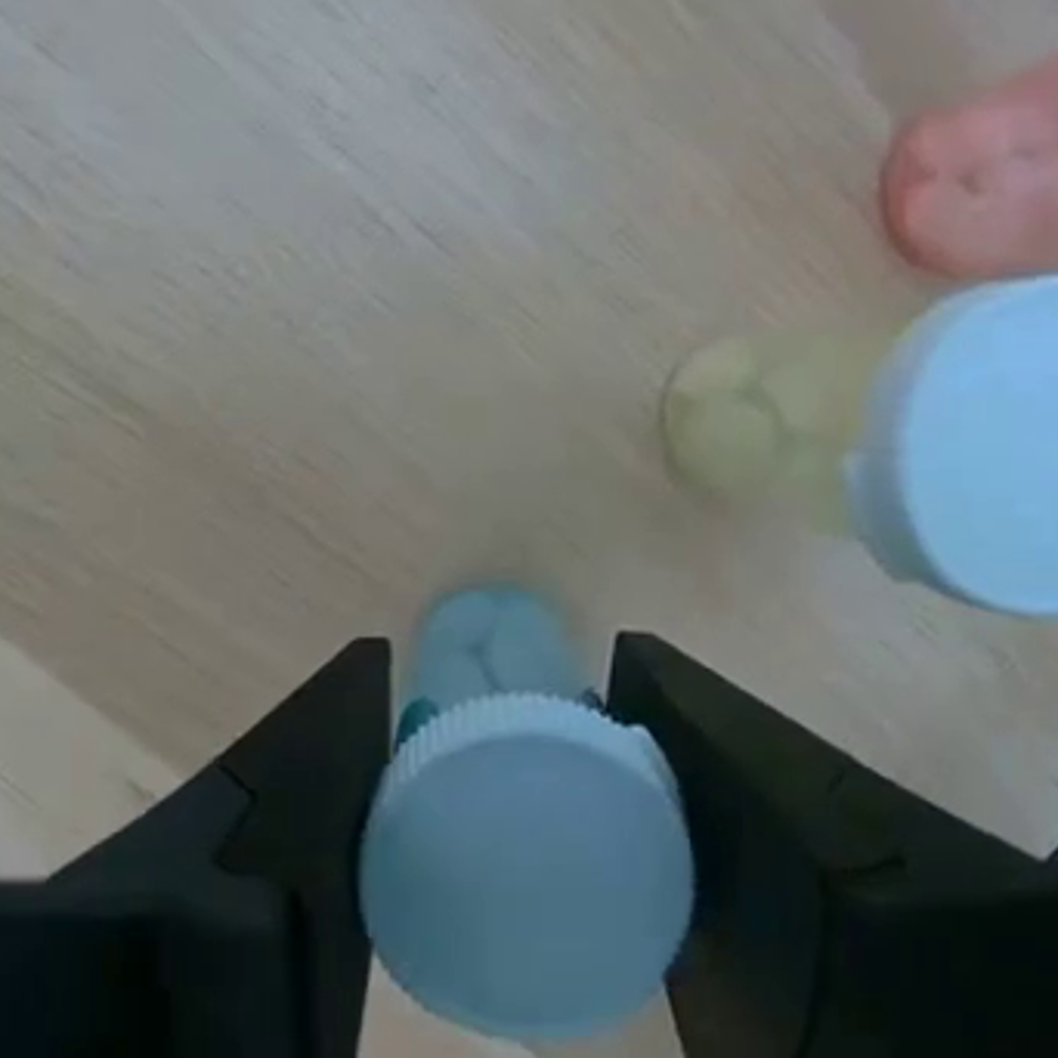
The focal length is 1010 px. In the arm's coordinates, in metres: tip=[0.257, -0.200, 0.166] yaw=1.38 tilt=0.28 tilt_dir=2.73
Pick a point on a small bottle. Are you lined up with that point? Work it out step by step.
Small bottle: pixel (524, 846)
Going straight down, the gripper lands at: (499, 691)
Gap right in the image: about -0.004 m
Gap up in the image: about -0.003 m
Image right, in the arm's axes = (cos(yaw), sin(yaw)) = (cos(1.38), sin(1.38)) = (0.190, 0.982)
Image up, in the arm's axes = (-sin(yaw), cos(yaw)) = (-0.982, 0.190)
Move = gap right * image right + gap up * image up = -0.004 * (0.190, 0.982) + (-0.003) * (-0.982, 0.190) = (0.002, -0.004) m
Target = tip + move = (0.257, -0.200) + (0.002, -0.004) = (0.259, -0.204) m
Distance to move = sqrt(0.002^2 + (-0.004)^2) = 0.004 m
Lined up (within 0.02 m)? 0.004 < 0.02, so yes
